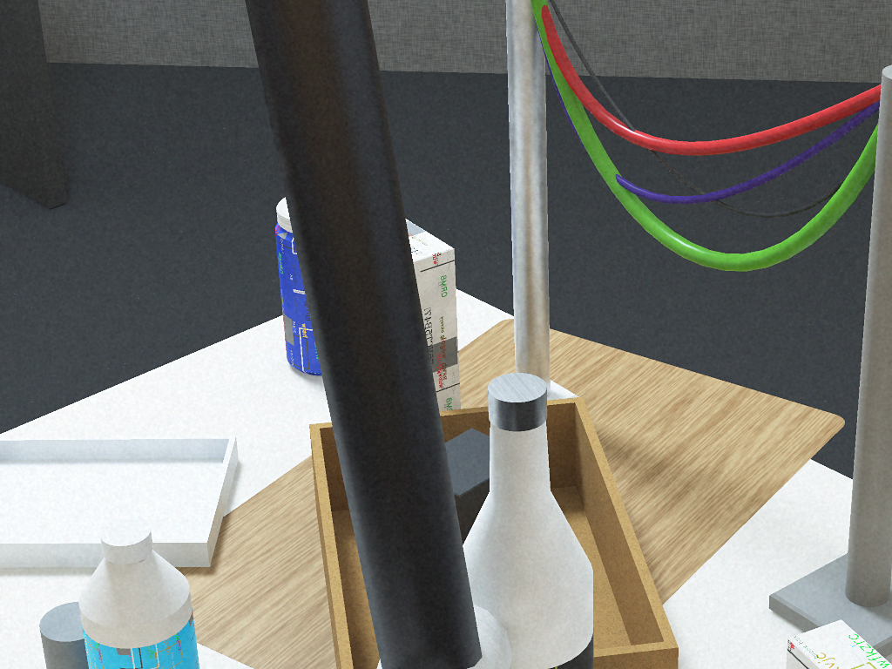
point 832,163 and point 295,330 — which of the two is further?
point 832,163

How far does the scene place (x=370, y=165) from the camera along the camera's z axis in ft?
2.752

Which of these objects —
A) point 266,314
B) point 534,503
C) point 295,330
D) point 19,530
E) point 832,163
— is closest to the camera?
point 534,503

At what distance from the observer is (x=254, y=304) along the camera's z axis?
3.424m

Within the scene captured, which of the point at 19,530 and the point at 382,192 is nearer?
the point at 382,192

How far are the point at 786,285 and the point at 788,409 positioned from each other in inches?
74.92

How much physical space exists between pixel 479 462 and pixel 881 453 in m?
0.273

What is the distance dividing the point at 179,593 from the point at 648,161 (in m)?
2.836

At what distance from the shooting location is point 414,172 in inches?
153.65

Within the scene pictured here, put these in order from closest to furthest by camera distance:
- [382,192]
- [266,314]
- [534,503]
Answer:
[382,192] → [534,503] → [266,314]

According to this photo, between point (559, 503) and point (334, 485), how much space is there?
16.6 centimetres

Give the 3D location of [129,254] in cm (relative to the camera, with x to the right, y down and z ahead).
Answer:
(-58.8, -14.8, 362.0)

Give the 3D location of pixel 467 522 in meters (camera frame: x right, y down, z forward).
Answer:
(0.014, 0.126, 1.313)

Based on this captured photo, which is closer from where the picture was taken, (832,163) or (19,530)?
(19,530)

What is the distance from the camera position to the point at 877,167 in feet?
3.765

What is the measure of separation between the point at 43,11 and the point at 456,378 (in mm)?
3262

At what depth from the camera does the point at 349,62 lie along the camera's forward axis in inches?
32.15

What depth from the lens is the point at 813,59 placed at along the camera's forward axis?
4.226 metres

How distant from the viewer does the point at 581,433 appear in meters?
1.399

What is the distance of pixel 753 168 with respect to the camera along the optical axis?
12.640ft

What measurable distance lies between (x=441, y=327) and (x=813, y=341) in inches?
74.86

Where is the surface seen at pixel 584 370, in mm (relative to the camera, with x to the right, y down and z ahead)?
(114, 30, 1607)

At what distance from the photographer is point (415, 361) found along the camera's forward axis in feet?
2.911
